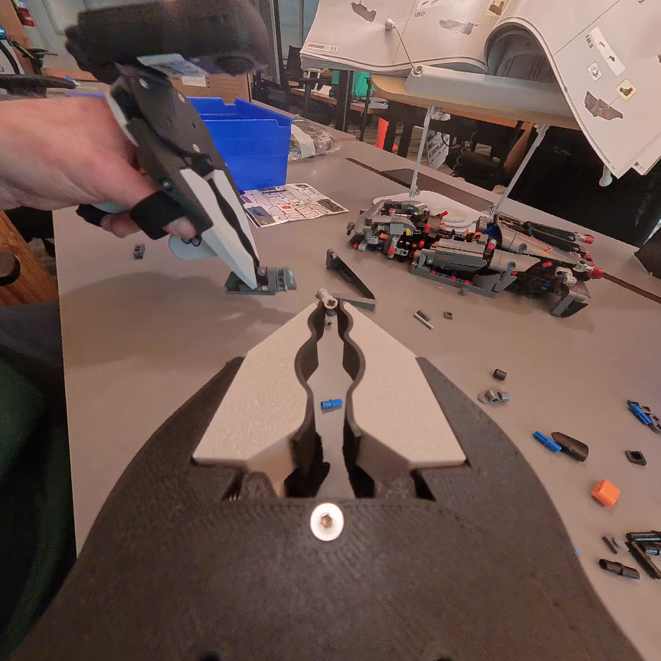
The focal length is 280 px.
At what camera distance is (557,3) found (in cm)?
27.1

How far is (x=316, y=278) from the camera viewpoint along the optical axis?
12.48 inches

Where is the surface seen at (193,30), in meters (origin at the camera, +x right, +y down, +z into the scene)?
(-0.080, -0.176, 0.162)

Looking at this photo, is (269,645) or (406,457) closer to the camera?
(269,645)

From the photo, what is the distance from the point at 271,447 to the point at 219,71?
9.85 inches

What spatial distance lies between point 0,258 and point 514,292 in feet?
2.25

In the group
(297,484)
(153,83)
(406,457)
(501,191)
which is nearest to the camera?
(406,457)

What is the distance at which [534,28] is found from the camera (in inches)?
10.24

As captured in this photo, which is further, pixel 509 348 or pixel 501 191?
pixel 501 191

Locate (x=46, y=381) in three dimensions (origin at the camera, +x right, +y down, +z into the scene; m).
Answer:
(-0.201, 0.037, 0.197)

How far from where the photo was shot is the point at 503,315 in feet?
0.98

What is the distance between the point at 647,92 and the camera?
290 mm

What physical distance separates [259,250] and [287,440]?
322 mm

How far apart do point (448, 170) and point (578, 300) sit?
3220mm

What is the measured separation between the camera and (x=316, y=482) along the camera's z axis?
0.17 m

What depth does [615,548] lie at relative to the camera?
15.4cm

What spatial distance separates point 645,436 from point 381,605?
0.941 ft

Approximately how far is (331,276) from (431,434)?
27.0 cm

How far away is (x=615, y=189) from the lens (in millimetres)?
761

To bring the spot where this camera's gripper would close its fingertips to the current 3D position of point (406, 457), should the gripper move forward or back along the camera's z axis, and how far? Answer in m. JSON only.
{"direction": "back", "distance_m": 0.088}

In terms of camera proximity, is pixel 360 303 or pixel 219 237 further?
pixel 360 303

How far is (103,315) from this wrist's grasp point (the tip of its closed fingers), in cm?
22.3

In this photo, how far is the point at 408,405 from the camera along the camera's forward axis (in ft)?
0.25

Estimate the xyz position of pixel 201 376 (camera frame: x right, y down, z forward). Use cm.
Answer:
(-9.9, 3.5, 21.2)

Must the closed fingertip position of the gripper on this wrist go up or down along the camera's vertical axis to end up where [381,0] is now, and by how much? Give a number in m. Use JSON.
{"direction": "up", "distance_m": 0.421}

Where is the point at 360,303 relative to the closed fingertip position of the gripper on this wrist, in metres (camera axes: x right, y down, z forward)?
(0.031, -0.013, 0.133)

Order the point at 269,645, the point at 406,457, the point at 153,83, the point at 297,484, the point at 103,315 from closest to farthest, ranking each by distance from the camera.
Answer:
1. the point at 269,645
2. the point at 406,457
3. the point at 297,484
4. the point at 153,83
5. the point at 103,315
